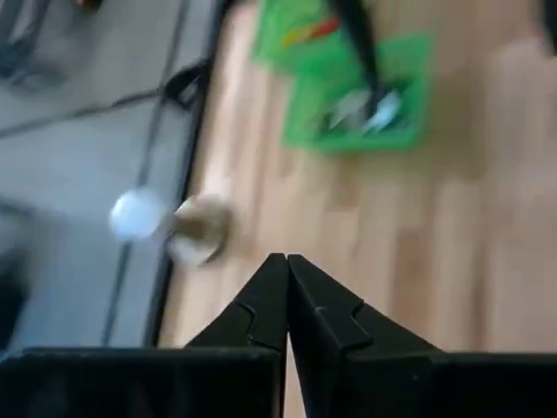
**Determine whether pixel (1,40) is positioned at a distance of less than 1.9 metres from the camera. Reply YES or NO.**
NO.

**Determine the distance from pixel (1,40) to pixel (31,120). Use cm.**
Roughly 69.6 centimetres.

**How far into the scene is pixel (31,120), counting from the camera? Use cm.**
Roughly 329.5 centimetres.

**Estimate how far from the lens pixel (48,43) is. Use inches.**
123.2 inches, roughly.

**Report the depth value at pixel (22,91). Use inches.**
Pixel (22,91) sits about 128.7 inches away.

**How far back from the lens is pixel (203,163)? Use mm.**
The camera is 602 millimetres from pixel (203,163).

